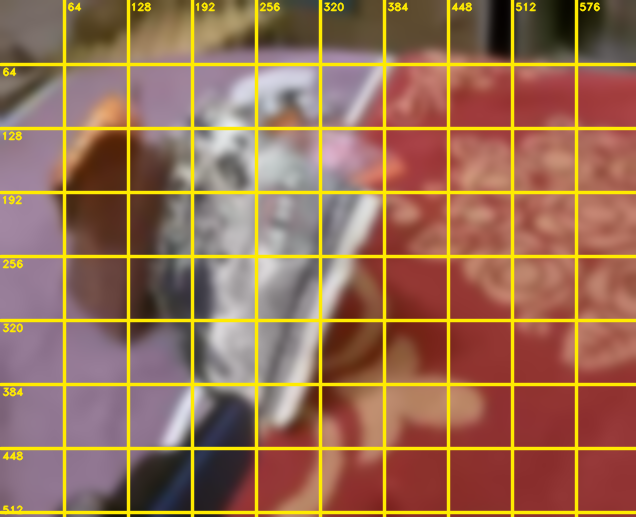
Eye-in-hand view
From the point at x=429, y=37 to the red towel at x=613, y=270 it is 52.2cm.
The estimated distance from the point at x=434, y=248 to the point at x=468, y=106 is 13.9cm.
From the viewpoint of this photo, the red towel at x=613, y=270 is 21.5cm away.
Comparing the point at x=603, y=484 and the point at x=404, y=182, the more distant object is the point at x=404, y=182.
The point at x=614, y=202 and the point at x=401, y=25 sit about 50.9cm from each other.
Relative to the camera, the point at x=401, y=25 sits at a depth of 67.5cm.
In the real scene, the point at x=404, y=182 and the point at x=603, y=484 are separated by 18.6cm, point to point.
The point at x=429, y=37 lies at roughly 65.2cm from the camera.
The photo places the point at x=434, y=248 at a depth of 24.6cm.
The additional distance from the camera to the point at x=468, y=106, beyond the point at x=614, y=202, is 9.0cm.
